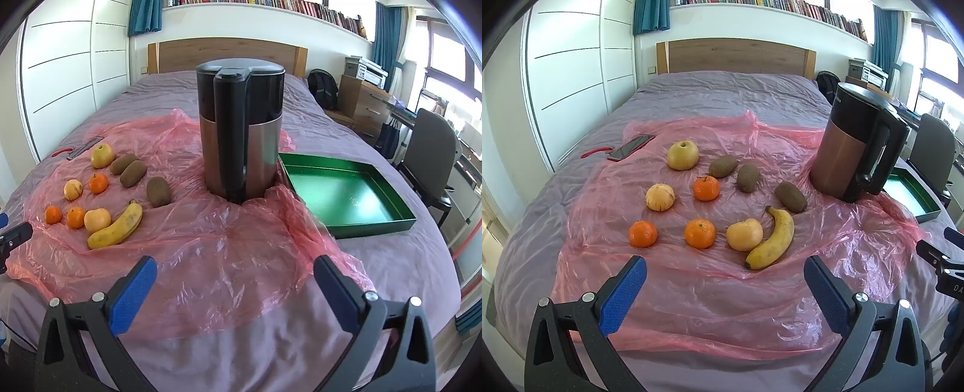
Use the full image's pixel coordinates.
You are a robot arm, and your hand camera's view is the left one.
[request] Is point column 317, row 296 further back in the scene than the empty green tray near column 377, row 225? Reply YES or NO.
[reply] NO.
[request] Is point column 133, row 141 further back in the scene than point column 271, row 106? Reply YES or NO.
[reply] YES.
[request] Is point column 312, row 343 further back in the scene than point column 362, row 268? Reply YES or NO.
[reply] NO.
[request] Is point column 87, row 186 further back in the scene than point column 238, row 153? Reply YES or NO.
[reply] YES.
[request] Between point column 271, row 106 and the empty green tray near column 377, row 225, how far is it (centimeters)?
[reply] 26.1 centimetres.
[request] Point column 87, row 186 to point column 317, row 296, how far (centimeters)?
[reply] 50.1 centimetres.
